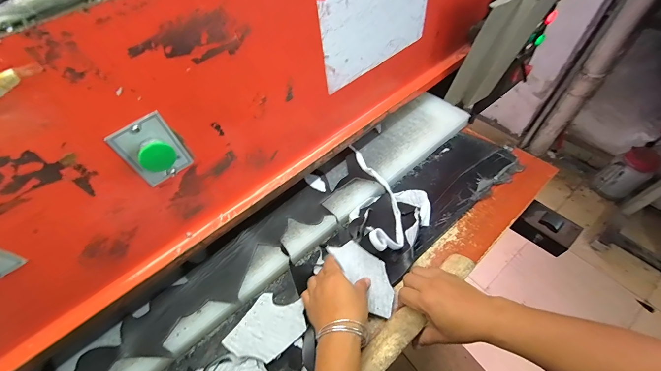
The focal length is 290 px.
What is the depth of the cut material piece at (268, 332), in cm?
46.1
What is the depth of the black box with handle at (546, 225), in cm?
58.0
